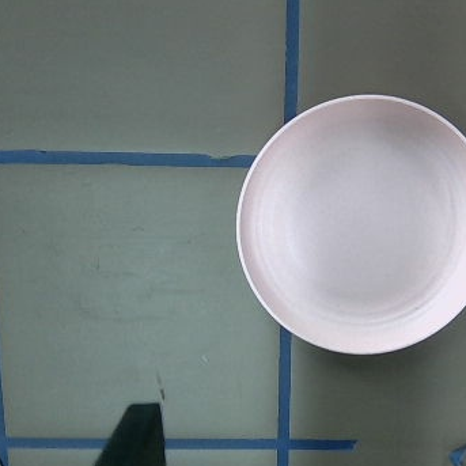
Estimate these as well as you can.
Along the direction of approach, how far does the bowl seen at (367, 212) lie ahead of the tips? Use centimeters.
35.2 cm
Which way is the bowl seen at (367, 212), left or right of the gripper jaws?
right
